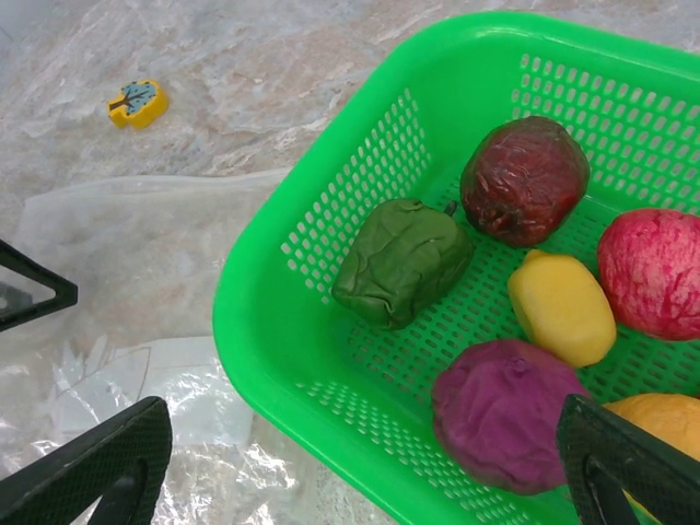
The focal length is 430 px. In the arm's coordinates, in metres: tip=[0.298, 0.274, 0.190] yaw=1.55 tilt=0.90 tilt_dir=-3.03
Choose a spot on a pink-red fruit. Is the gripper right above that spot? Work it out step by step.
Pink-red fruit: at (654, 272)
Where the gripper would land: (405, 442)
Error right in the picture: about 0.126 m
Error up in the picture: about 0.075 m
Picture right, in the arm's axes = (cos(yaw), sin(yaw)) = (cos(1.55), sin(1.55)) = (0.021, 1.000)
Picture up, in the arm's axes = (-sin(yaw), cos(yaw)) = (-1.000, 0.021)
Move = error right * picture right + error up * picture up = 0.126 * (0.021, 1.000) + 0.075 * (-1.000, 0.021) = (-0.072, 0.128) m
Target = tip + move = (0.298, 0.274) + (-0.072, 0.128) = (0.226, 0.402) m
Distance to move = sqrt((-0.072)^2 + 0.128^2) = 0.147 m
Lined up (within 0.02 m)? 0.147 >= 0.02, so no
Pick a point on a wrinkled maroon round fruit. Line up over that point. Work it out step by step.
Wrinkled maroon round fruit: at (526, 178)
Where the gripper would land: (405, 442)
Error right in the picture: about 0.074 m
Error up in the picture: about 0.133 m
Picture right, in the arm's axes = (cos(yaw), sin(yaw)) = (cos(1.55), sin(1.55)) = (0.021, 1.000)
Picture up, in the arm's axes = (-sin(yaw), cos(yaw)) = (-1.000, 0.021)
Move = error right * picture right + error up * picture up = 0.074 * (0.021, 1.000) + 0.133 * (-1.000, 0.021) = (-0.131, 0.077) m
Target = tip + move = (0.298, 0.274) + (-0.131, 0.077) = (0.167, 0.351) m
Distance to move = sqrt((-0.131)^2 + 0.077^2) = 0.152 m
Lined up already (within 0.02 m)? 0.152 >= 0.02, so no
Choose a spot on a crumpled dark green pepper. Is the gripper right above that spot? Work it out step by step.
Crumpled dark green pepper: at (403, 261)
Where the gripper would land: (405, 442)
Error right in the picture: about 0.004 m
Error up in the picture: about 0.092 m
Picture right, in the arm's axes = (cos(yaw), sin(yaw)) = (cos(1.55), sin(1.55)) = (0.021, 1.000)
Picture up, in the arm's axes = (-sin(yaw), cos(yaw)) = (-1.000, 0.021)
Move = error right * picture right + error up * picture up = 0.004 * (0.021, 1.000) + 0.092 * (-1.000, 0.021) = (-0.092, 0.006) m
Target = tip + move = (0.298, 0.274) + (-0.092, 0.006) = (0.206, 0.280) m
Distance to move = sqrt((-0.092)^2 + 0.006^2) = 0.092 m
Lined up (within 0.02 m)? 0.092 >= 0.02, so no
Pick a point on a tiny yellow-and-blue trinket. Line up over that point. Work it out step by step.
Tiny yellow-and-blue trinket: at (137, 101)
Where the gripper would land: (405, 442)
Error right in the picture: about -0.242 m
Error up in the picture: about 0.303 m
Picture right, in the arm's axes = (cos(yaw), sin(yaw)) = (cos(1.55), sin(1.55)) = (0.021, 1.000)
Picture up, in the arm's axes = (-sin(yaw), cos(yaw)) = (-1.000, 0.021)
Move = error right * picture right + error up * picture up = -0.242 * (0.021, 1.000) + 0.303 * (-1.000, 0.021) = (-0.308, -0.236) m
Target = tip + move = (0.298, 0.274) + (-0.308, -0.236) = (-0.010, 0.038) m
Distance to move = sqrt((-0.308)^2 + (-0.236)^2) = 0.388 m
Lined up already (within 0.02 m)? 0.388 >= 0.02, so no
